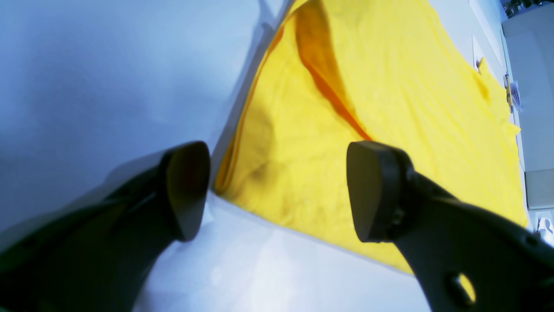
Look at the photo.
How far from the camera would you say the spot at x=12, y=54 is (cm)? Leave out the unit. 8.6
